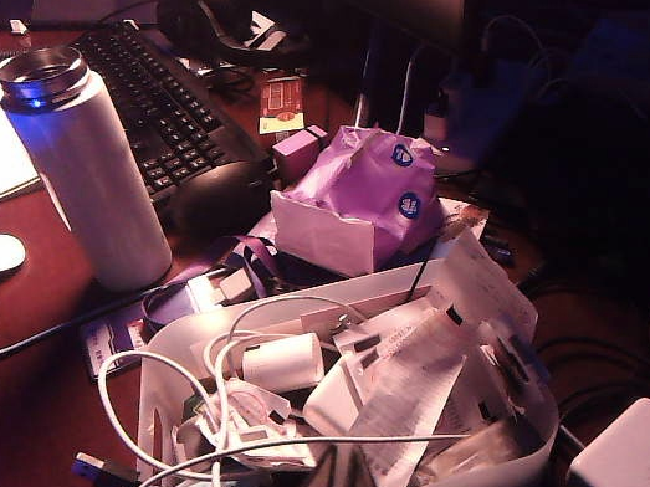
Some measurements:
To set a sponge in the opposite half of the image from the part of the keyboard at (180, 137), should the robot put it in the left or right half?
Right.

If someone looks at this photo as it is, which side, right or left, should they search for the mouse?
Left.

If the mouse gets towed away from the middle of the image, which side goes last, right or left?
Right.

